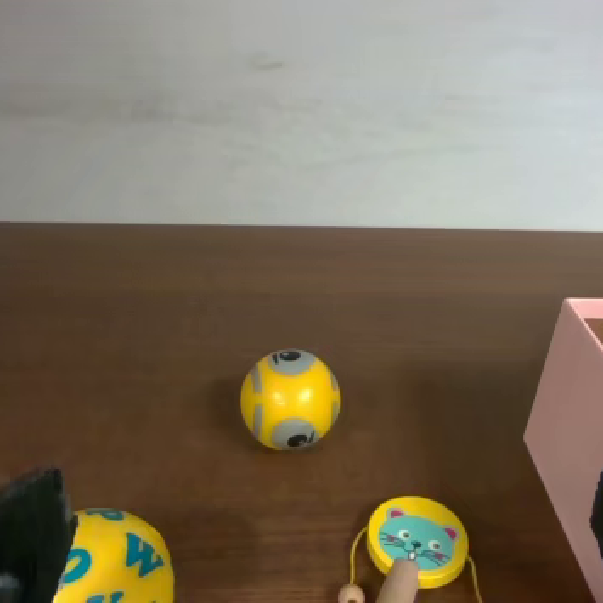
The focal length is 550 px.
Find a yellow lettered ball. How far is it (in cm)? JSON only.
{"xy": [289, 398], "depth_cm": 30.5}
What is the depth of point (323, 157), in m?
0.59
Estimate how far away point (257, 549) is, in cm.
27.5
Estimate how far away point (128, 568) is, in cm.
21.0
